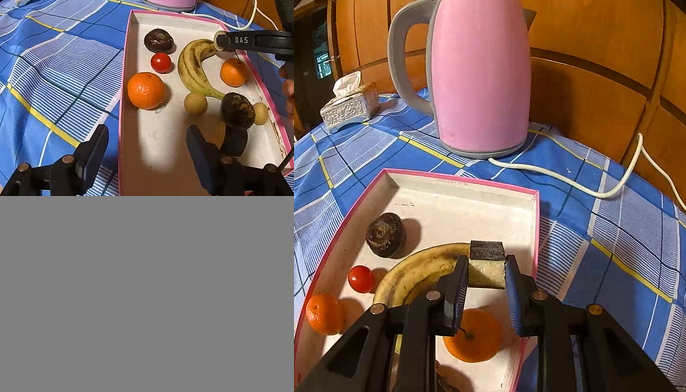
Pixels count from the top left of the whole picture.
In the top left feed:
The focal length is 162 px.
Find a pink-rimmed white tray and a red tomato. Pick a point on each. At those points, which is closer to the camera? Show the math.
Pink-rimmed white tray: at (122, 112), depth ≈ 13.9 cm
Red tomato: at (160, 62), depth ≈ 19.8 cm
Comparison: 13.9 < 19.8
Answer: pink-rimmed white tray
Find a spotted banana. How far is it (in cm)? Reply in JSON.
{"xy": [192, 67], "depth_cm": 19.1}
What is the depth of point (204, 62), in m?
0.239
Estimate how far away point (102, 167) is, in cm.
12.9
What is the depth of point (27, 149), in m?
0.128
